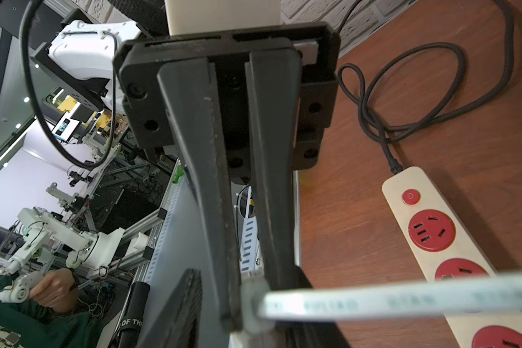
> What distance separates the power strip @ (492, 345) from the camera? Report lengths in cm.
It's 17.5 centimeters away.
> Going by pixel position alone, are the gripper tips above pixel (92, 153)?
No.
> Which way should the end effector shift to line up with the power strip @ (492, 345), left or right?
I'm going with right.
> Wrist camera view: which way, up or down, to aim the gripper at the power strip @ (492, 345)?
Down, toward the power strip @ (492, 345).
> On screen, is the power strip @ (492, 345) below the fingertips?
Yes.
